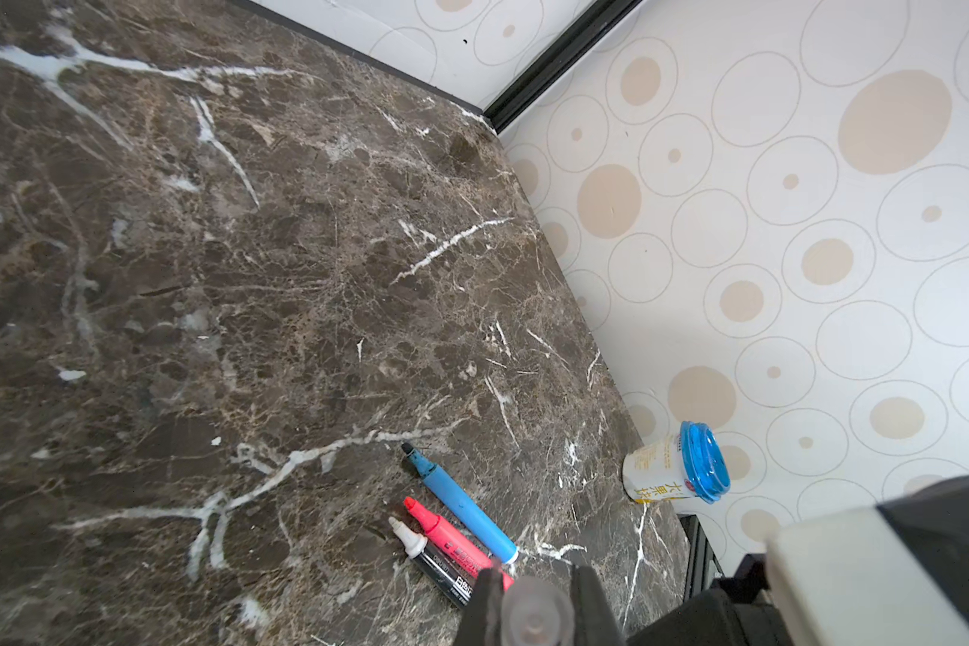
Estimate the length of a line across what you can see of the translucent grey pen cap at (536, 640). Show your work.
Real size ≈ 1.2 cm
Edge pixels: (502, 640), (572, 640)
Size in the image = 572 - 502 = 70 px
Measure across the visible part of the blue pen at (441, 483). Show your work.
Real size ≈ 12.0 cm
Edge pixels: (402, 443), (514, 559)
Size in the image = √((514 - 402)² + (559 - 443)²) = 161 px
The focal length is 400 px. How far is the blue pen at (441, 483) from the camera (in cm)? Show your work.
Depth = focal length · real size / size in the image = 400 · 12.0 / 161 = 29.8 cm
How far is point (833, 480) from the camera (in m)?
0.608
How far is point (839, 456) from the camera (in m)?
0.597
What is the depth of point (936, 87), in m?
0.461
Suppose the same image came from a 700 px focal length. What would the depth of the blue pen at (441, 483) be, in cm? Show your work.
Depth = focal length · real size / size in the image = 700 · 12.0 / 161 = 52.2 cm
